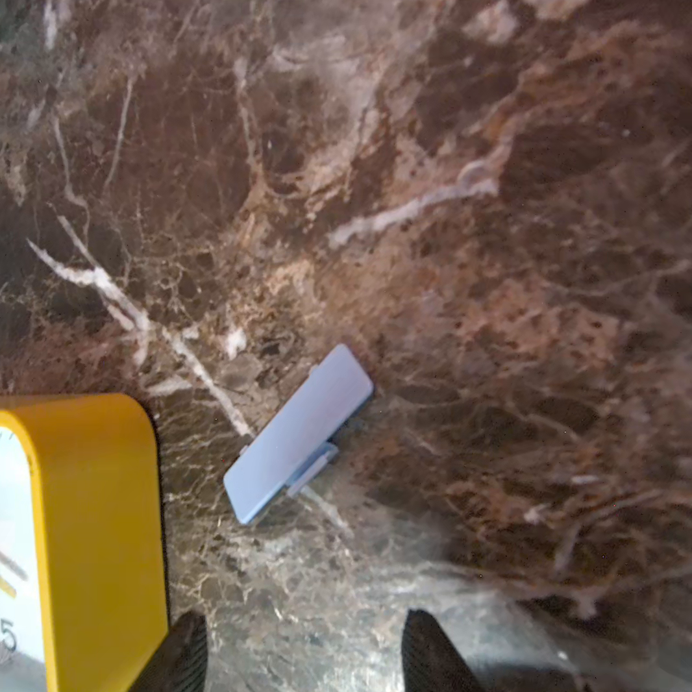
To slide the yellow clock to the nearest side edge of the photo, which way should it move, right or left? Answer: Left.
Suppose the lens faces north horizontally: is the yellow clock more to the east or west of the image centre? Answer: West.
